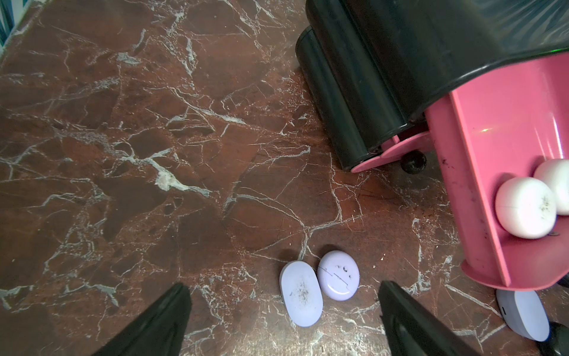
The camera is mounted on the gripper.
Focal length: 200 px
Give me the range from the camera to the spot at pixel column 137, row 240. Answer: 22.0 cm.
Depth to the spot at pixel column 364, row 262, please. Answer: Its depth is about 25.6 cm.
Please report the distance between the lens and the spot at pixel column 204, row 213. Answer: Close to 24.0 cm.
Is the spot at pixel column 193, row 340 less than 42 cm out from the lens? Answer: Yes
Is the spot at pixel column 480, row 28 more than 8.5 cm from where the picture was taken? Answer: Yes
